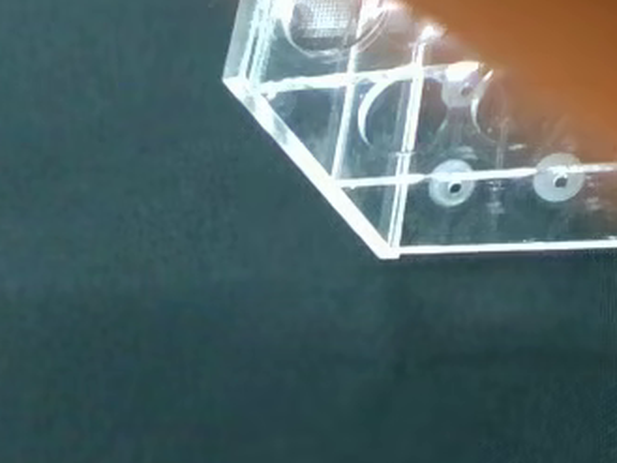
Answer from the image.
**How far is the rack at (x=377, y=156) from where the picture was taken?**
25.9 centimeters

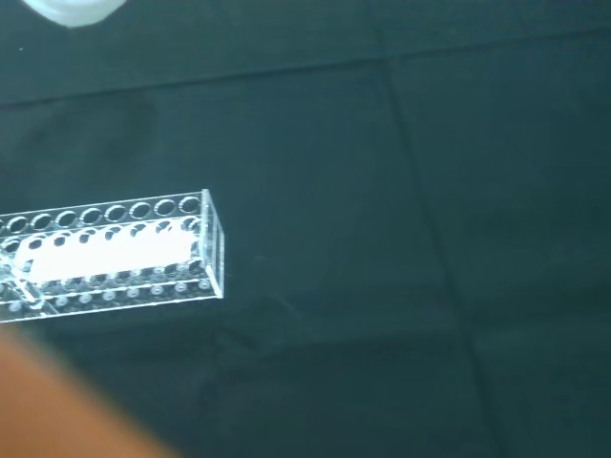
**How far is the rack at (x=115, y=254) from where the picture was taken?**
61.6 centimeters

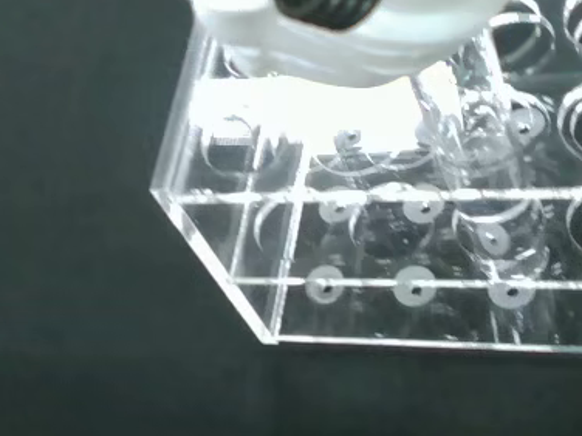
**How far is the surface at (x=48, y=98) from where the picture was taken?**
33.6 centimeters

